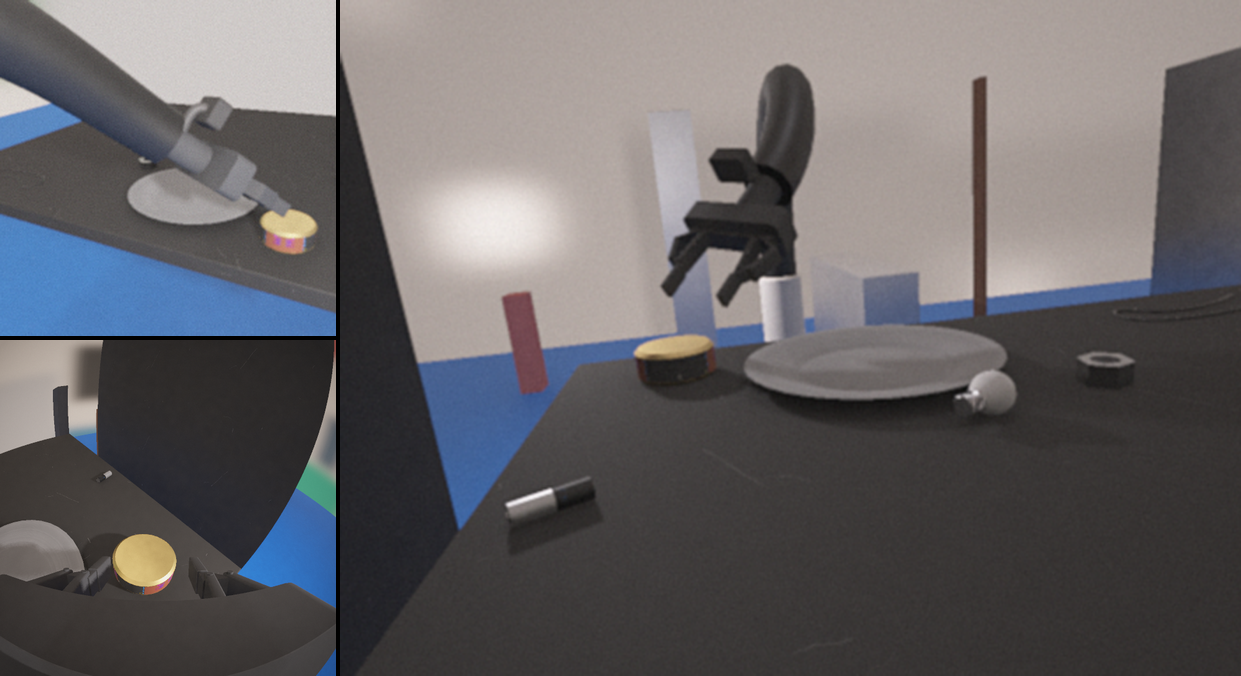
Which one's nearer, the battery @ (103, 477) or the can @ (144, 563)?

The can

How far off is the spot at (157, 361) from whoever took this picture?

About 0.408 m

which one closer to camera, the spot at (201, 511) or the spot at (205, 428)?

The spot at (205, 428)

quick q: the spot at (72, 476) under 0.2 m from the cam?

No

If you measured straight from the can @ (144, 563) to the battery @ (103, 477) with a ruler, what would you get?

About 0.282 m

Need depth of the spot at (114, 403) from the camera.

About 0.668 m

